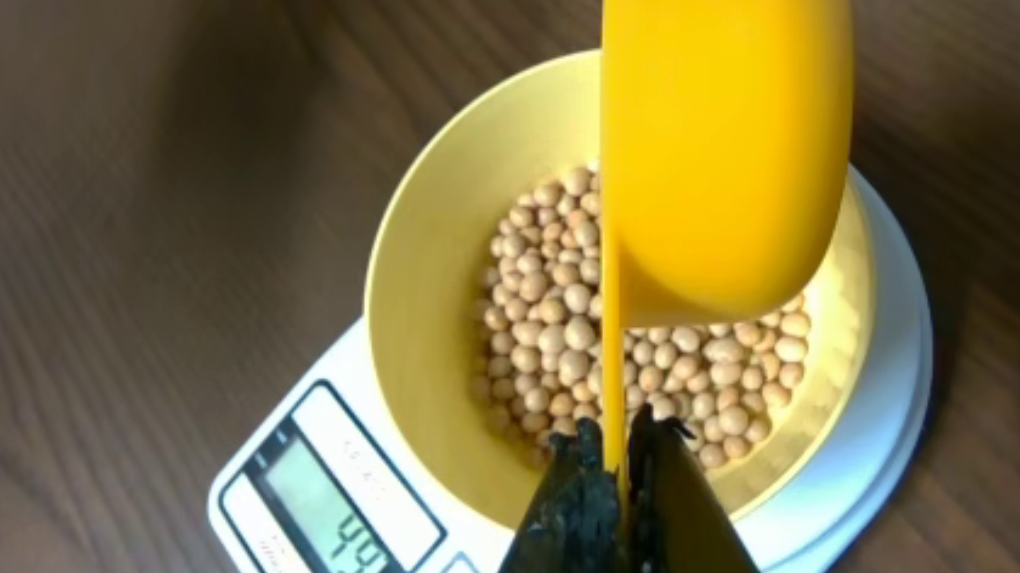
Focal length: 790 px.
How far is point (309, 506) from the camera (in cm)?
24.6
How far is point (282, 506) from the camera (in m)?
0.248
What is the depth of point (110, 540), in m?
0.277
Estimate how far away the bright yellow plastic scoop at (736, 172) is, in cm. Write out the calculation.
Actual size ≈ 3.0 cm
Edge pixels: (600, 170), (843, 175)
Size in pixels = √((843 − 600)² + (175 − 170)²) = 243 px
Distance = focal length × actual size ÷ size in pixels = 790 × 3.0 ÷ 243 = 9.8 cm
